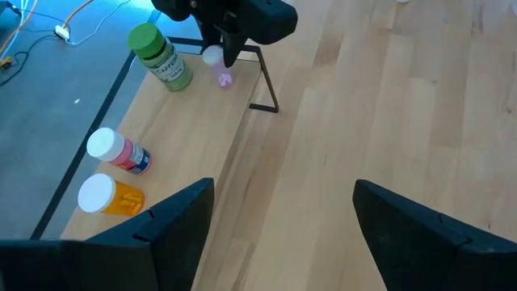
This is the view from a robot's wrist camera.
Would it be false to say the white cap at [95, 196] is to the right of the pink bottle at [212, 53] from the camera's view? yes
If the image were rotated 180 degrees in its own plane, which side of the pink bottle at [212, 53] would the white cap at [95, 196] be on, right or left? right
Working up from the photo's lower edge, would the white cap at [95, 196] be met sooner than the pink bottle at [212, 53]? yes
